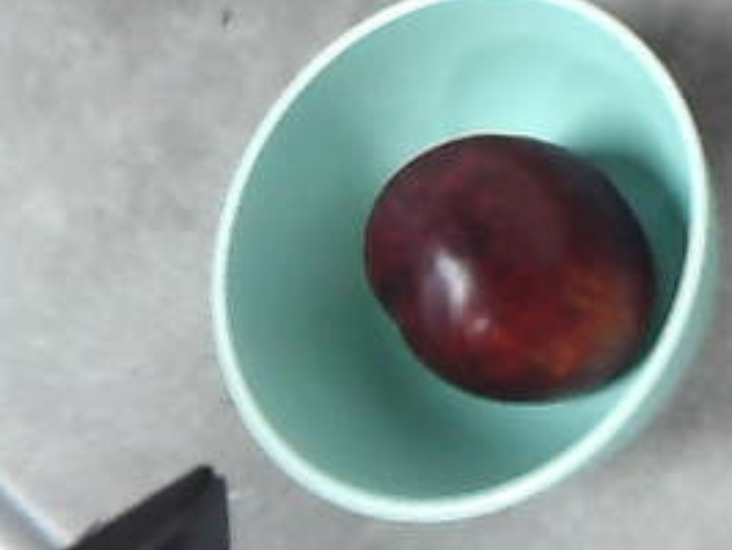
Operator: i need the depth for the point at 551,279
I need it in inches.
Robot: 10.2
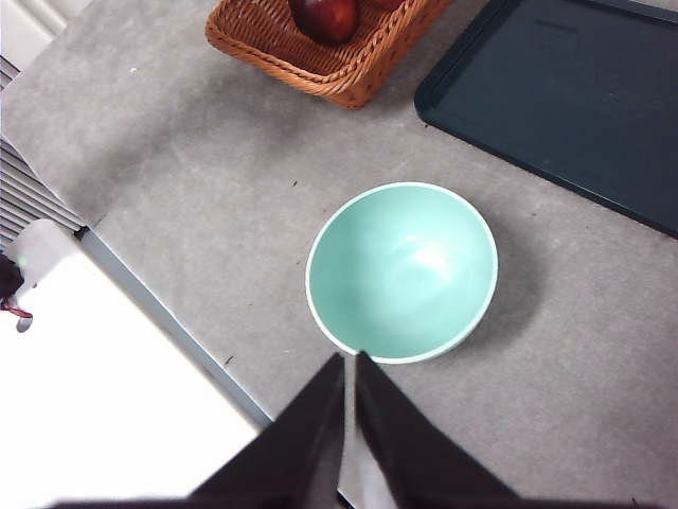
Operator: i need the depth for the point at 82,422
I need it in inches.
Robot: 15.4
